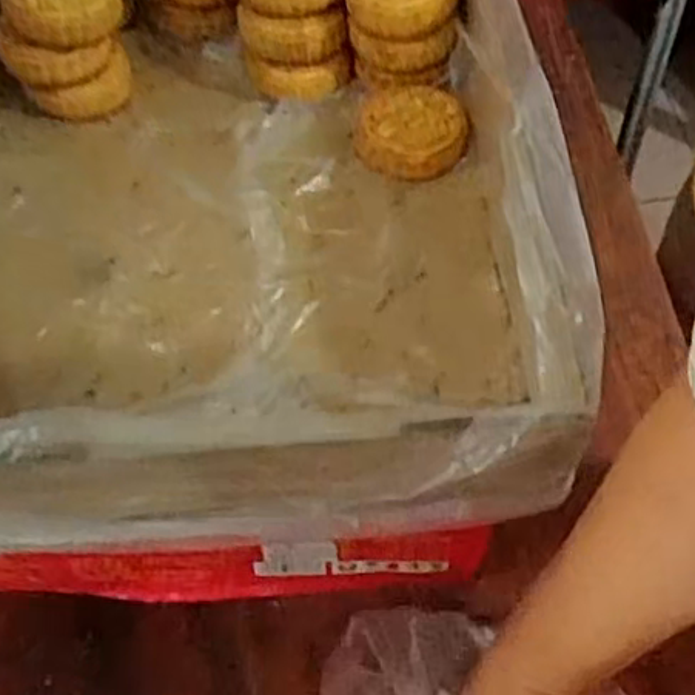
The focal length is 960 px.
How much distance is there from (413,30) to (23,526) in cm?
35.9

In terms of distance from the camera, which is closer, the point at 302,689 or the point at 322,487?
the point at 322,487

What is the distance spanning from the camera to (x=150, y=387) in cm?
50.4

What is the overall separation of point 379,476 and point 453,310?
15.1 cm

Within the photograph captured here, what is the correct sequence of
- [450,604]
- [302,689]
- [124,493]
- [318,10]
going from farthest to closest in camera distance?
[318,10] > [450,604] > [302,689] > [124,493]

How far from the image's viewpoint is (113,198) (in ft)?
1.883

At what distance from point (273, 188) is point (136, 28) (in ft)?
0.487

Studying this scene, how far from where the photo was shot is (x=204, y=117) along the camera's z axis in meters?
0.621

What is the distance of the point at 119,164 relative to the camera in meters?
0.588

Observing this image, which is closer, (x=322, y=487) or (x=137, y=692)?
(x=322, y=487)

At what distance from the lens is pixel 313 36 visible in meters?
0.601

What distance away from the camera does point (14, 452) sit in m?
0.390

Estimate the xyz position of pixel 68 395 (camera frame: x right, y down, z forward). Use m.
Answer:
(-0.141, 0.025, 0.497)

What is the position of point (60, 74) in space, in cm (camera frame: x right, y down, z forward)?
(-16.6, -15.8, 58.9)

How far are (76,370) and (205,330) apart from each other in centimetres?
7.0

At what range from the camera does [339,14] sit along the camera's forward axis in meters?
0.599

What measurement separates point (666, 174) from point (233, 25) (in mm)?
1044

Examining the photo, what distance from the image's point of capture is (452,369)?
51.5 centimetres

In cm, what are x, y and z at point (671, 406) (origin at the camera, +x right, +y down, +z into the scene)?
(13.3, 2.4, 38.4)

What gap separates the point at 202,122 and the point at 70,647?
12.79 inches

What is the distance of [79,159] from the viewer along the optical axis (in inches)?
23.04

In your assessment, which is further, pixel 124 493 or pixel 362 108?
pixel 362 108

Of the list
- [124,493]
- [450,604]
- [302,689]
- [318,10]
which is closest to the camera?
[124,493]
